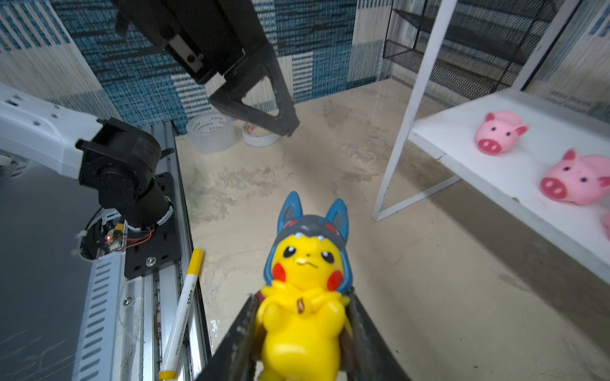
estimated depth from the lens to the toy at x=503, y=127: 19.0 cm
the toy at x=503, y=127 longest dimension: 4.5 cm
